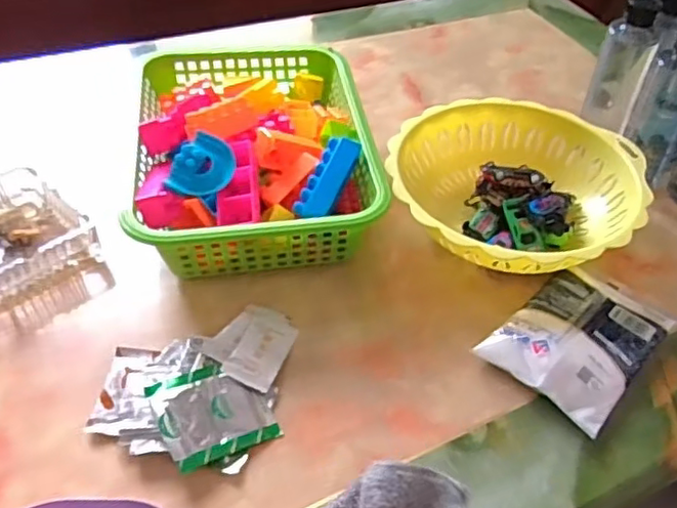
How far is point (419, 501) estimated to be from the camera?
41.7 centimetres

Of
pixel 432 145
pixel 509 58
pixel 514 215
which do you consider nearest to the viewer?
pixel 514 215

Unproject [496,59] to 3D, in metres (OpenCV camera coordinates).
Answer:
(0.223, -0.269, 0.898)

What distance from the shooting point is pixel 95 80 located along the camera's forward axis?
0.85m

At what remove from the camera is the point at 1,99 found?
0.80m

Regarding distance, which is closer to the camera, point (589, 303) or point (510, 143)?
point (589, 303)

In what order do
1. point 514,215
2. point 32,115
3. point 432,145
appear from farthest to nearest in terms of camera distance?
point 32,115 > point 432,145 > point 514,215

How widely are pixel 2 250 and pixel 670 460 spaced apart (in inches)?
23.22

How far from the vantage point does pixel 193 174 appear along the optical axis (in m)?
0.57

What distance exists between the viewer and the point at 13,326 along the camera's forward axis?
1.834 feet

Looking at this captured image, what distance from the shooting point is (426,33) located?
36.54 inches

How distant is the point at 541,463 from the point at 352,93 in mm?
413

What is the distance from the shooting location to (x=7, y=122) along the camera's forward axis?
768mm

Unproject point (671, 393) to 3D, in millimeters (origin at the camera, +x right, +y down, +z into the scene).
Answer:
(277, 116, 506)

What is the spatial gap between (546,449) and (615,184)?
0.960 feet

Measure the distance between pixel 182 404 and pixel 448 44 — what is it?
646 mm

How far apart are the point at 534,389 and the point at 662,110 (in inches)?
12.65

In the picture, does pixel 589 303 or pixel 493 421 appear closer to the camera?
pixel 493 421

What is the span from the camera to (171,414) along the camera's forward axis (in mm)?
478

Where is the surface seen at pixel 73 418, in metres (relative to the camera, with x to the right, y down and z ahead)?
(-0.193, 0.123, 0.504)

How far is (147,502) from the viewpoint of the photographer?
43.9cm

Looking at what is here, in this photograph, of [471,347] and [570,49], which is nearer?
[471,347]

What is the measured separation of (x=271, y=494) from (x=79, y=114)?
0.53 metres
